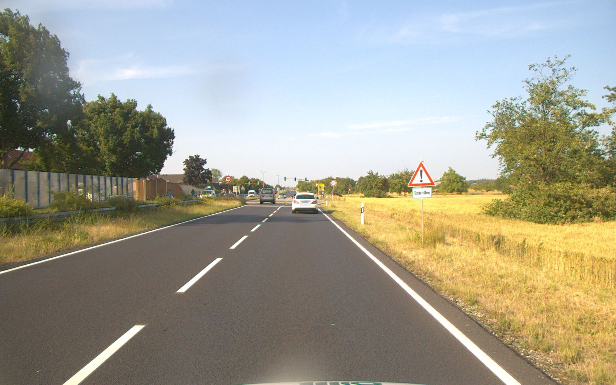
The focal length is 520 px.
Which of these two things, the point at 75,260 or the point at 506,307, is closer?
the point at 506,307

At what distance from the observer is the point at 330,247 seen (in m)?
14.6

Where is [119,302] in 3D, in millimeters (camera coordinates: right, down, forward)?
(-2681, 1488, 7175)

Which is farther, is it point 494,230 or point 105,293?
point 494,230

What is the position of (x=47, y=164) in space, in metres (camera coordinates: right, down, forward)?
(-29.74, -2.69, 58.09)

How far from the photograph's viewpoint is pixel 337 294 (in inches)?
308

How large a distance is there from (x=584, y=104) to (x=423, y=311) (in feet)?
71.1

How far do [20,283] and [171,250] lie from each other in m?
5.03

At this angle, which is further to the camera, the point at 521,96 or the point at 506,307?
the point at 521,96

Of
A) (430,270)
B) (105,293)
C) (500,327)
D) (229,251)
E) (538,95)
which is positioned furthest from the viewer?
(538,95)

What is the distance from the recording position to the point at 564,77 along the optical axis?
92.8 feet

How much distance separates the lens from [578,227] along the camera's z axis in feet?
72.3

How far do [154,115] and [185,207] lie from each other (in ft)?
150

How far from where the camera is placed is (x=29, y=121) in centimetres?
4611

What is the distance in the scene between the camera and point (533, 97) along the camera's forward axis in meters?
26.7

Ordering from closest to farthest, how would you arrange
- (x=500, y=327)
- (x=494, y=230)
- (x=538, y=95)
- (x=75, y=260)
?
1. (x=500, y=327)
2. (x=75, y=260)
3. (x=494, y=230)
4. (x=538, y=95)

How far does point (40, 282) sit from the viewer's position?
8.70 metres

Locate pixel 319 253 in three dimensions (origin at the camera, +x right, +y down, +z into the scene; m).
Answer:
(0.16, 1.52, 12.77)

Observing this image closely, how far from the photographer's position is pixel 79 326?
585 cm

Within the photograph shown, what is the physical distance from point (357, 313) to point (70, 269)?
6300 millimetres

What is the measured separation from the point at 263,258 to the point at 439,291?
15.6 ft

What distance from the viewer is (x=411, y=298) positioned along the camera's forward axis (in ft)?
24.9

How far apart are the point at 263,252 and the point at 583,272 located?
26.0 feet
